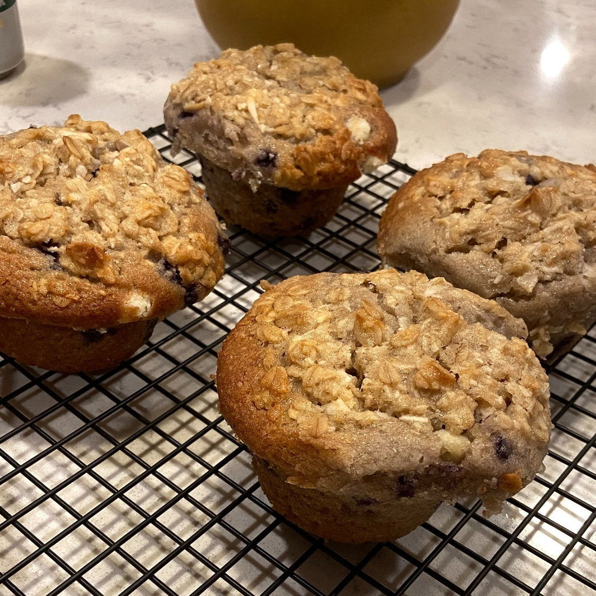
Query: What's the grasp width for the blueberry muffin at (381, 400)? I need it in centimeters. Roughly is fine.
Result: 9
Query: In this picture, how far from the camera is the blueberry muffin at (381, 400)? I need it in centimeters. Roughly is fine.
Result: 27
